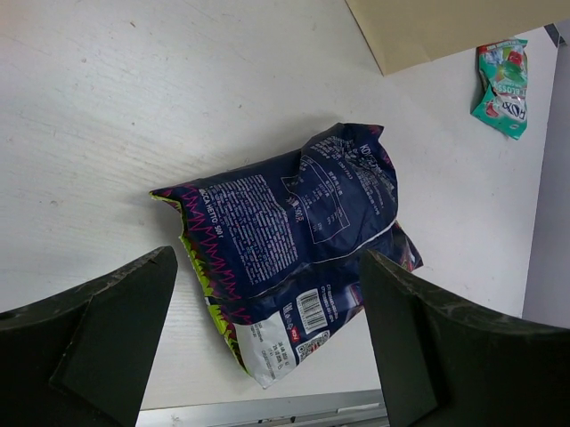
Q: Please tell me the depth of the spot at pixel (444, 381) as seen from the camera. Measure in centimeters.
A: Around 7.2 cm
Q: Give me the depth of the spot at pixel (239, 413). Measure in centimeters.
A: Around 30.2 cm
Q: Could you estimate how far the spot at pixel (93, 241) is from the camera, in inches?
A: Around 9.1 in
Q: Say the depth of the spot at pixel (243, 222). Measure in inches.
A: Around 8.9 in
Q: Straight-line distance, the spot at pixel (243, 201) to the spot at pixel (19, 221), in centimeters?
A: Around 13.4 cm
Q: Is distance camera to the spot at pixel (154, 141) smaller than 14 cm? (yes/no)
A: No
